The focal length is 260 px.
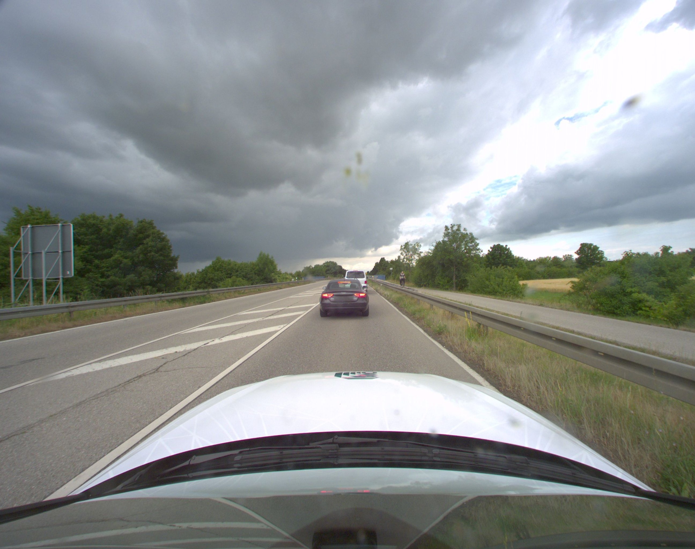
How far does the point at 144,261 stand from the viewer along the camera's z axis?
2416cm

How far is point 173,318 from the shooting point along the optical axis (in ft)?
32.4

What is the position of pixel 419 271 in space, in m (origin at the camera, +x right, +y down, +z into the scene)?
(8.74, -0.18, 33.73)

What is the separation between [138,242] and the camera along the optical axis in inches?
959

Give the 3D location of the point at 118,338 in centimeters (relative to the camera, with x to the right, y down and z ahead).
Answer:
(-598, 167, 667)

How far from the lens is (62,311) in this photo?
854 cm

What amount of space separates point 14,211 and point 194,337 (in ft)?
85.0

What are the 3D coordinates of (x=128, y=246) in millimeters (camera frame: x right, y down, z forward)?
(-21067, -2453, 24417)

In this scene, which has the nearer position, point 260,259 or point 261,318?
point 261,318

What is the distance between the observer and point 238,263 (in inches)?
1437

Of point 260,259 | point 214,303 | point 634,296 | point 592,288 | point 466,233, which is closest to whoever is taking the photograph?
point 634,296

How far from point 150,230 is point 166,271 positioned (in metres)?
4.68

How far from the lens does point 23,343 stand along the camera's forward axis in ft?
20.7

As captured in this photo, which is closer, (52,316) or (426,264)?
(52,316)

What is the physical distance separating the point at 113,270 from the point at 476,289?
99.5ft

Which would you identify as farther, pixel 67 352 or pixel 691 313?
pixel 691 313

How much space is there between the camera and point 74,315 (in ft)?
29.5

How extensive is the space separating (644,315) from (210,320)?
14834 mm

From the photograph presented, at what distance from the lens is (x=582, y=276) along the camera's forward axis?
1140 centimetres

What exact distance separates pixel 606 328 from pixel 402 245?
32726 mm

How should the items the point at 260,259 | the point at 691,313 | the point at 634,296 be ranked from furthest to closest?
the point at 260,259 → the point at 634,296 → the point at 691,313

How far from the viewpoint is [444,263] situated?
78.5 feet

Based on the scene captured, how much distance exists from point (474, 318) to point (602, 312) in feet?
25.0
